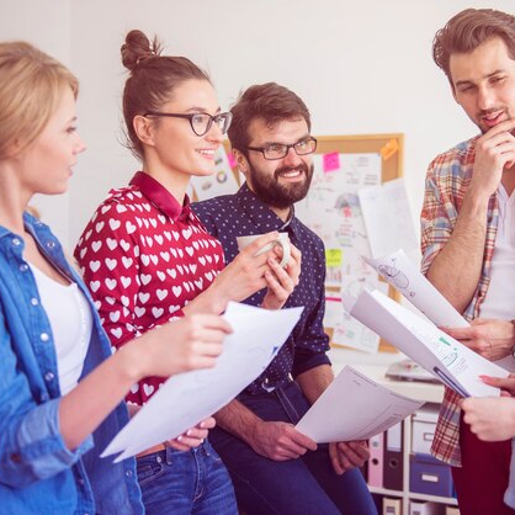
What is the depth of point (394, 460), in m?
2.574
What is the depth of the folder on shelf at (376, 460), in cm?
259.2
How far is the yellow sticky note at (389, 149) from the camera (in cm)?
288.7
